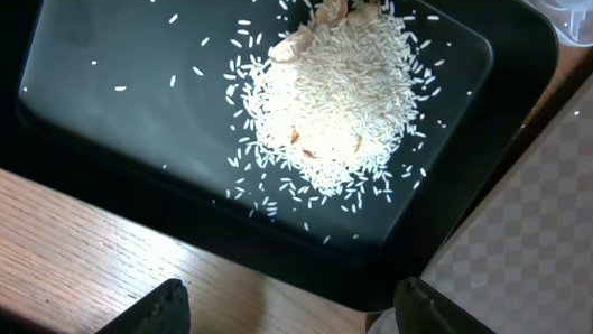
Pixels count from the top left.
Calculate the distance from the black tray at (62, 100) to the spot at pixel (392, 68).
The estimated distance from the spot at pixel (392, 68) to the black tray at (62, 100) is 19.6 centimetres.
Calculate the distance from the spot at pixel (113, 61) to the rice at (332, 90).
The estimated distance from the rice at (332, 90) to the spot at pixel (113, 61) is 12.7 centimetres.
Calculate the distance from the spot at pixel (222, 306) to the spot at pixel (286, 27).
The estimated distance from the spot at pixel (286, 27) to the spot at pixel (222, 306) is 19.6 centimetres.
